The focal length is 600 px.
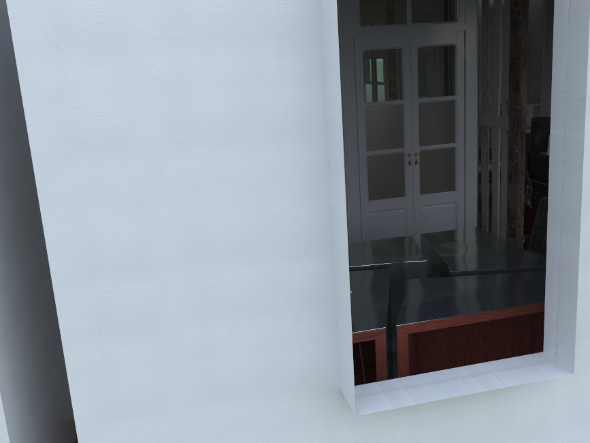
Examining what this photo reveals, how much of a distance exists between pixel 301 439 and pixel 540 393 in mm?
1118

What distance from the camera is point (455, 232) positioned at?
461 centimetres

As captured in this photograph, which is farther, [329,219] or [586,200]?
[586,200]

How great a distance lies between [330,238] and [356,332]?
2.95ft

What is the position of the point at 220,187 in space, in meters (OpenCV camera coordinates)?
(-0.27, -0.12, 2.21)

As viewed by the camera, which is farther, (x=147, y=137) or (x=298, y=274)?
(x=298, y=274)

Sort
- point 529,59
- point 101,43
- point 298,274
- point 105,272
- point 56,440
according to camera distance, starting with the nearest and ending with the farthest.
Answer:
point 101,43
point 105,272
point 298,274
point 56,440
point 529,59

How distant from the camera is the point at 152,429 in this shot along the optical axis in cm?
238

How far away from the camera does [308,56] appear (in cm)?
216

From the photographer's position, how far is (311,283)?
238cm

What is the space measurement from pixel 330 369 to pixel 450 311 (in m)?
1.02

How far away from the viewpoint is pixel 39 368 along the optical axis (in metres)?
2.83

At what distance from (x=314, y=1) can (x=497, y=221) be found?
429 cm

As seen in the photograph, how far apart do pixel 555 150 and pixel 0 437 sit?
241cm

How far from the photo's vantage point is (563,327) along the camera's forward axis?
254cm

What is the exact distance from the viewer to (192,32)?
206 centimetres

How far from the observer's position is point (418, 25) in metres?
5.16

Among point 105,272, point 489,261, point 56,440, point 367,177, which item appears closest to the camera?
point 105,272

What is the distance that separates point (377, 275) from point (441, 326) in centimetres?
74

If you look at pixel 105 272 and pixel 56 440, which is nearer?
pixel 105 272

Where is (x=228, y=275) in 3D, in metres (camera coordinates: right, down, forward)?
(-0.25, 0.20, 2.30)

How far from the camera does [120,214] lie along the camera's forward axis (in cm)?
215

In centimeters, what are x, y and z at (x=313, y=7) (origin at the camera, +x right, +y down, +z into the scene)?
(7, -76, 213)
